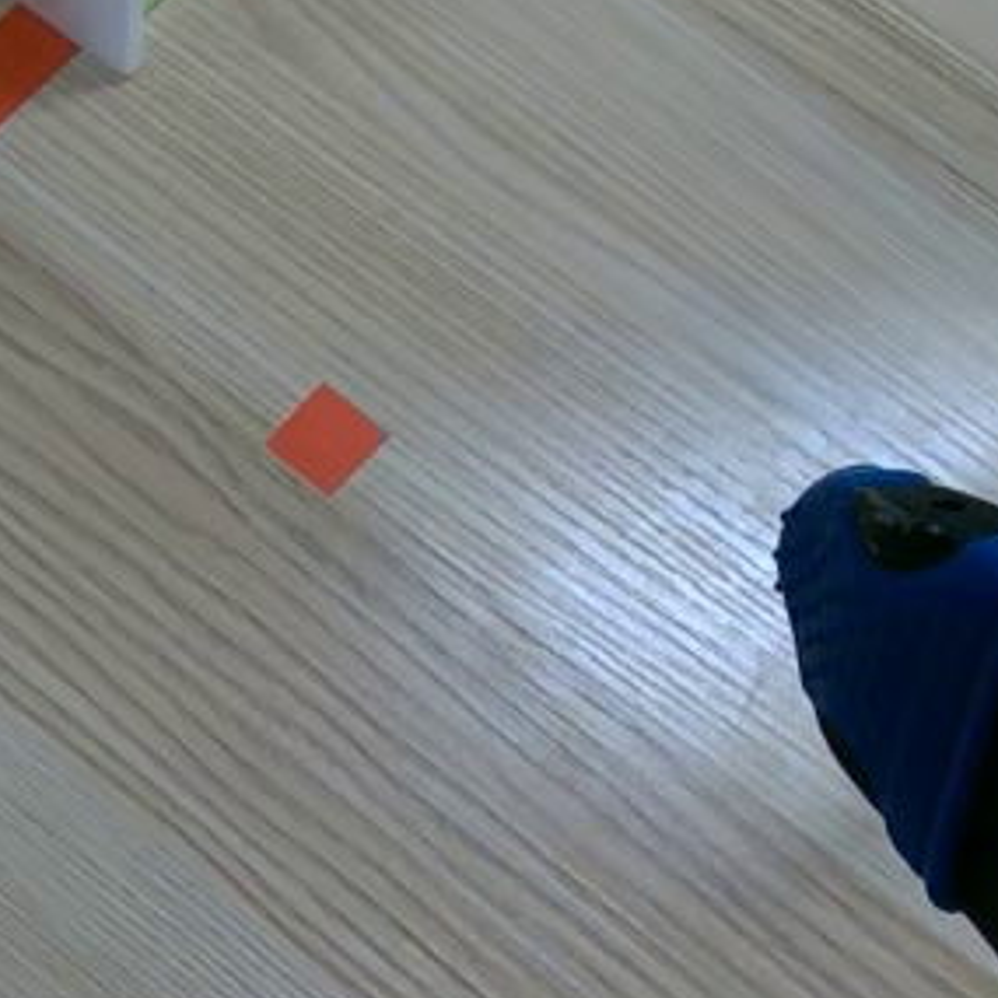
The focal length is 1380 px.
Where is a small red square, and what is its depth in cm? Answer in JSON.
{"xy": [327, 435], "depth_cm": 31.3}
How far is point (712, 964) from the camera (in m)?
0.29
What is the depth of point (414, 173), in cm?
33.9
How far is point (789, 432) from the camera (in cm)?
33.2
